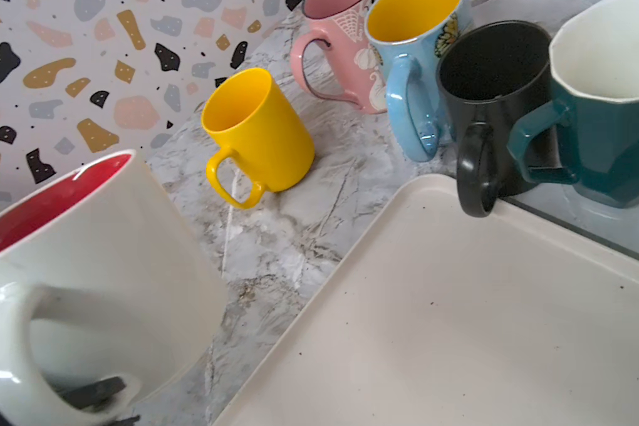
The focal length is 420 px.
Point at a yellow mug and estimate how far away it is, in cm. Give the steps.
Position in the image: (252, 121)
Endpoints: (207, 163), (294, 111)
Size in pixels = sqrt((294 - 207)**2 + (163 - 111)**2) = 101 px
Physical size ~ 9.7 cm
Distance from the camera = focal length * physical size / size in pixels = 420 * 9.7 / 101 = 40.3 cm
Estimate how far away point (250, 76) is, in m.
0.425
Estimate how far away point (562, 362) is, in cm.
27.1
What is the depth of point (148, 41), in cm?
62.8
